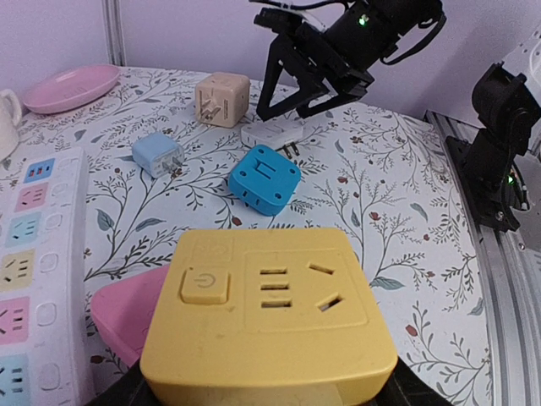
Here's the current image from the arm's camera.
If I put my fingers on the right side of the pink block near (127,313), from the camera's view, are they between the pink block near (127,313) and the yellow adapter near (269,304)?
Yes

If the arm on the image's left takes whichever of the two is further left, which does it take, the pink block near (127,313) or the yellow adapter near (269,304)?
The pink block

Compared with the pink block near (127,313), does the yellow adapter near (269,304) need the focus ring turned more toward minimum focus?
Yes

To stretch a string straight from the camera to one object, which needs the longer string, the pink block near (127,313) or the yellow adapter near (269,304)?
The pink block

